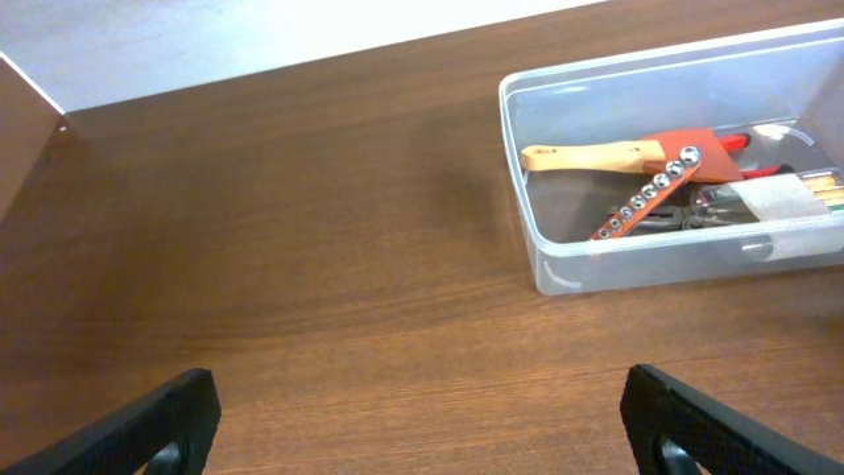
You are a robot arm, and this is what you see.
> What direction, left or right, puts the gripper in line with the orange scraper?
From what I can see, right.
> How much does the wrist need to advance for the fingertips to be even with the orange scraper, in m?
The orange scraper is 0.317 metres ahead.
